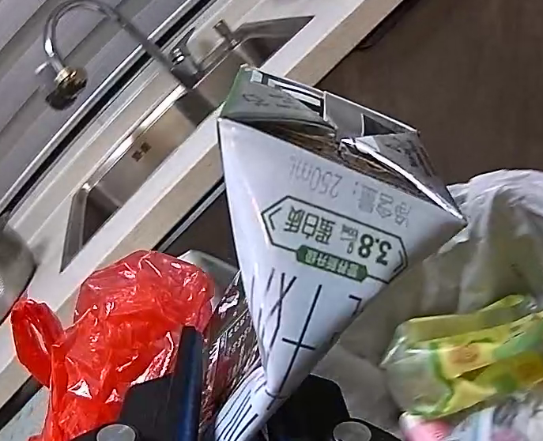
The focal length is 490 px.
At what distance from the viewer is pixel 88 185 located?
3.529 feet

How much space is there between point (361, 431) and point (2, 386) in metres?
0.742

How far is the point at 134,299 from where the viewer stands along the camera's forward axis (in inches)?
5.63

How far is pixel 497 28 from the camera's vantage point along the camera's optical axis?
2.381ft

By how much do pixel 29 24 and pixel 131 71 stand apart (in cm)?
28.8

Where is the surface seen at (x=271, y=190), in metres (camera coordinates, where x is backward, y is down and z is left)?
(-0.080, -0.005, 0.000)

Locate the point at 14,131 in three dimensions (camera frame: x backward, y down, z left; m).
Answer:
(-1.093, -0.224, 0.637)

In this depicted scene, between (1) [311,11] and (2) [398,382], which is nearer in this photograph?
(2) [398,382]

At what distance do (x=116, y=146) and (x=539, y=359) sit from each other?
3.288ft

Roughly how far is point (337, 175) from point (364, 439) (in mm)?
45

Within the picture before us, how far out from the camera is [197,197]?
643mm

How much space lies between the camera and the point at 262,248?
78mm

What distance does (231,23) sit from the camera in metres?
1.119

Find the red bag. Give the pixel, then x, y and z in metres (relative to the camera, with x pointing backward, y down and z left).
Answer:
(110, 331), at (-0.137, 0.033, 0.047)

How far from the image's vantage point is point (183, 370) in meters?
0.095

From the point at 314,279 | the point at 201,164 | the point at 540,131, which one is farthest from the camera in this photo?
the point at 540,131

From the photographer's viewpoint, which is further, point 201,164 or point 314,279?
point 201,164

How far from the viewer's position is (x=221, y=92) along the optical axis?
1.055 metres
